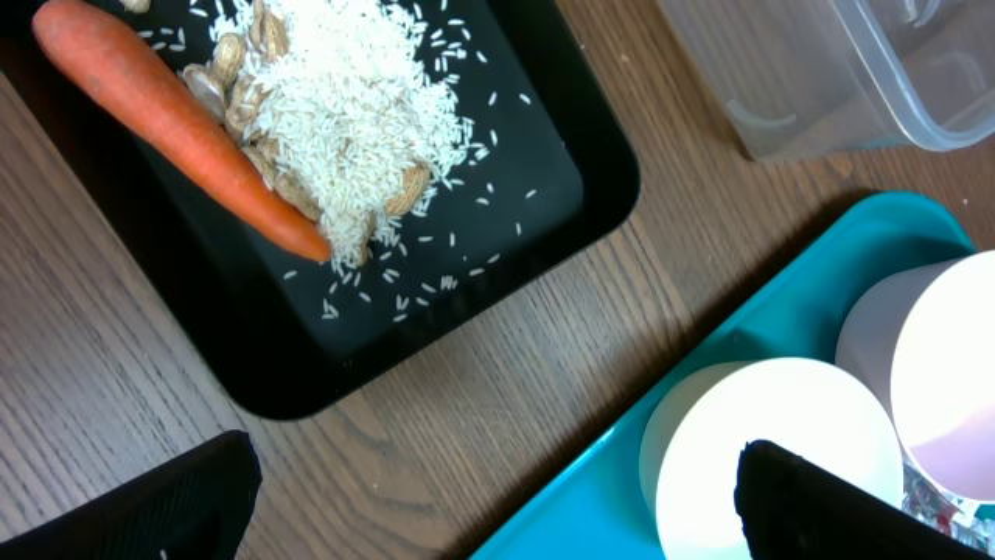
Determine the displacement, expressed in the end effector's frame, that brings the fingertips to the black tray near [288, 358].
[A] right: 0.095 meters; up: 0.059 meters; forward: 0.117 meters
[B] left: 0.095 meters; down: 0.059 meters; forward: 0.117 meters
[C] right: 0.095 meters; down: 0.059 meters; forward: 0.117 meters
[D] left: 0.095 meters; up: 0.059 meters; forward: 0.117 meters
B
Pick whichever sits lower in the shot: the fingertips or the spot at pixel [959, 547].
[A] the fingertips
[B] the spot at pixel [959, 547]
B
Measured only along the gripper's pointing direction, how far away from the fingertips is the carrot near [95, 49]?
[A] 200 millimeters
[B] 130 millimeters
B
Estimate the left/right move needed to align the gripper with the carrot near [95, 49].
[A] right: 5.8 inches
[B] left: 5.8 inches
B
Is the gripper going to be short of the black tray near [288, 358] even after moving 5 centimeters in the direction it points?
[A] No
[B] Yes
B
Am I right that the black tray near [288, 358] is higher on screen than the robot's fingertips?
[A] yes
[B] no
A
